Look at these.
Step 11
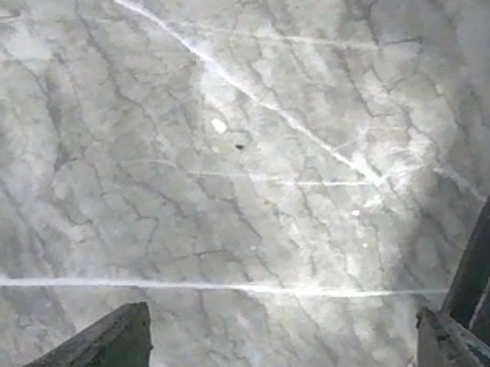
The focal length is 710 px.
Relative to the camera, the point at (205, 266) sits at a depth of 21.7 cm.
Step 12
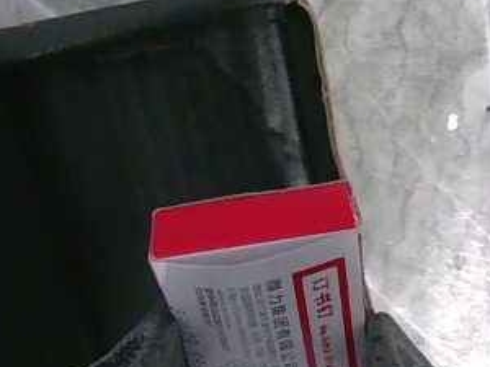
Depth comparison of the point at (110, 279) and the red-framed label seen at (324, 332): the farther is the point at (110, 279).
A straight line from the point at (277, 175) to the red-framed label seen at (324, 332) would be 7.1 cm long.
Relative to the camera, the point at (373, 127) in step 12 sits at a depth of 19.3 cm.
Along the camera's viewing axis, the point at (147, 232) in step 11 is 21.6 cm out.
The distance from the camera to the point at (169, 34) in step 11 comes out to 20.9 cm.
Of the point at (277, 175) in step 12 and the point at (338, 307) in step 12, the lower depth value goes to the point at (338, 307) in step 12.
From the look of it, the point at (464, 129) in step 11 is 20.9 cm from the camera.
